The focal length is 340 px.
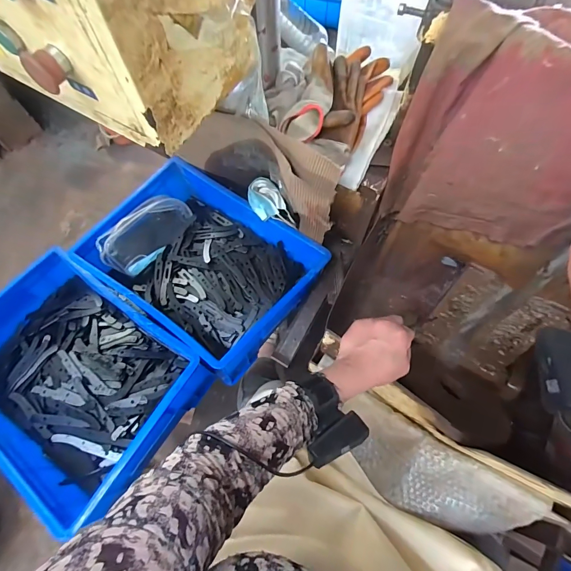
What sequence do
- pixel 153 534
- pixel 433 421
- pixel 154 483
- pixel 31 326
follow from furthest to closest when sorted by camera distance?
pixel 31 326 > pixel 433 421 > pixel 154 483 > pixel 153 534

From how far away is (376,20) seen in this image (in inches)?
22.28

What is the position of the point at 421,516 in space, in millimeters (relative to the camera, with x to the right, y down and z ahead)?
(218, 370, 547)

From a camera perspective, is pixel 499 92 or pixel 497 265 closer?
pixel 499 92

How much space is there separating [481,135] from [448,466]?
483 millimetres

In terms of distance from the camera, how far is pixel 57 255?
2.251ft

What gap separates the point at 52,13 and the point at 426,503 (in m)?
0.771

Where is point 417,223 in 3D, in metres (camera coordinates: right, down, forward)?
(0.207, -0.097, 0.533)

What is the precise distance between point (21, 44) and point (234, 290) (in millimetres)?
467

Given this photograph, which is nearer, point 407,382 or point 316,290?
point 407,382

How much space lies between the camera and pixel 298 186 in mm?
544

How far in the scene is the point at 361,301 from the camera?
72.8 centimetres

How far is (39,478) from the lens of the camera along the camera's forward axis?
521 mm

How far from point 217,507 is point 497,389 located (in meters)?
0.522

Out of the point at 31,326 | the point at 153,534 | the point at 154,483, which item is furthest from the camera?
the point at 31,326

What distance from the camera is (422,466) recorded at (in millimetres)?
540

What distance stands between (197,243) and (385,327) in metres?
0.472

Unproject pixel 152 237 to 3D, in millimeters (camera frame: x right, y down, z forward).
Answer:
(-314, -112, 805)

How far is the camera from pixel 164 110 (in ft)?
1.187

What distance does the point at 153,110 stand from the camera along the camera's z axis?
13.74 inches

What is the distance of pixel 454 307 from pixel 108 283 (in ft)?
2.034

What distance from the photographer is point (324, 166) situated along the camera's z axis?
19.98 inches

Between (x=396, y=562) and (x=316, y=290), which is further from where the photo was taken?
(x=316, y=290)
